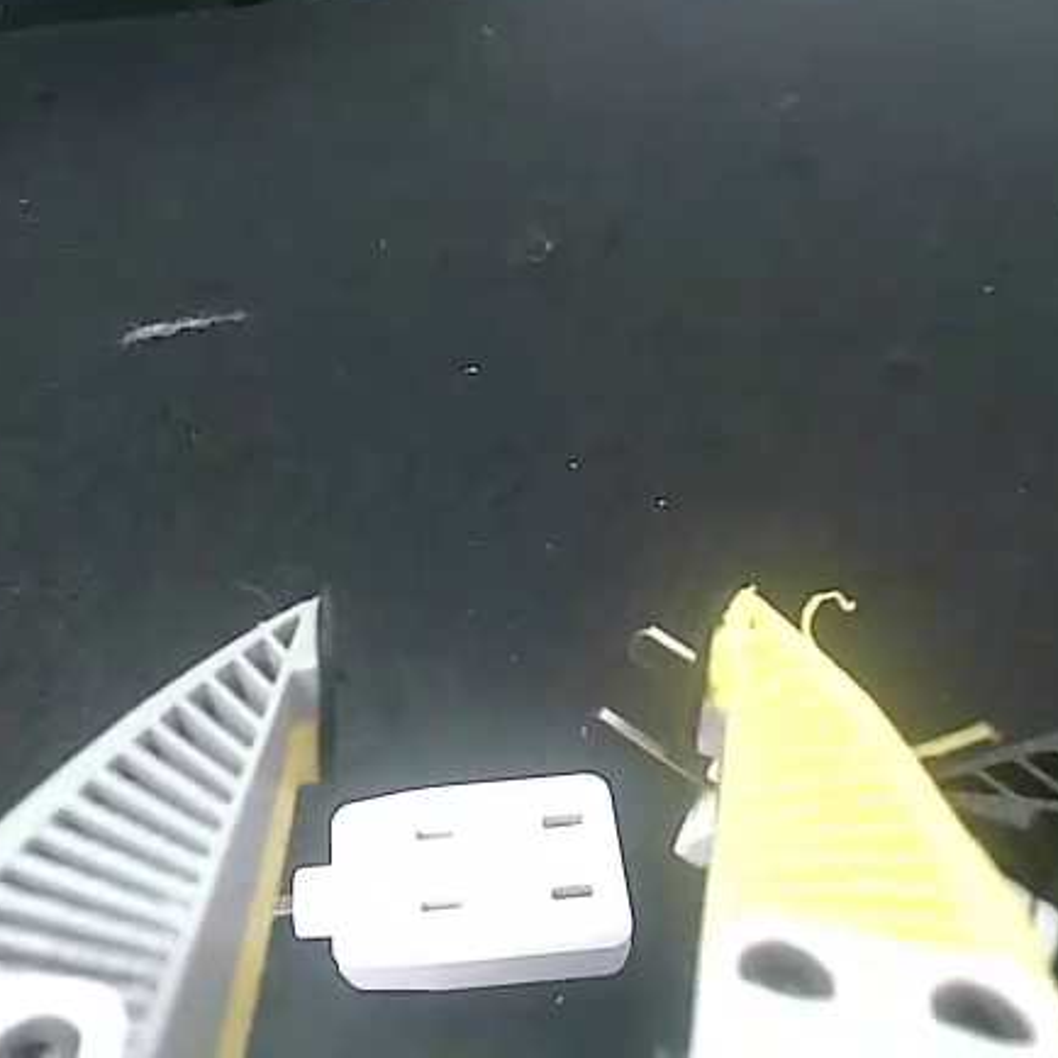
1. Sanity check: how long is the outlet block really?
5.6cm.
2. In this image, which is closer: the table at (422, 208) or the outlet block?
The outlet block.
